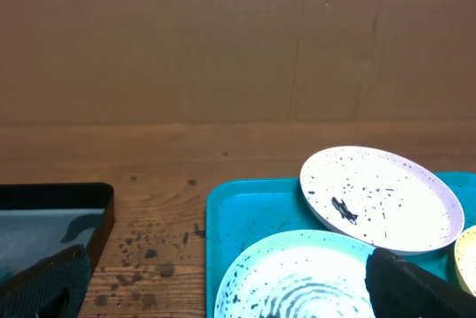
Compared with the fingertips, the white plate at (406, 207) sits off to the side by 22.2 cm to the right.
Looking through the camera, the tray at (256, 208) is about 36.7 cm away.
The gripper's remaining advance to be level with the white plate at (406, 207) is 22.1 cm.
The tray at (256, 208) is positioned to the gripper's right.
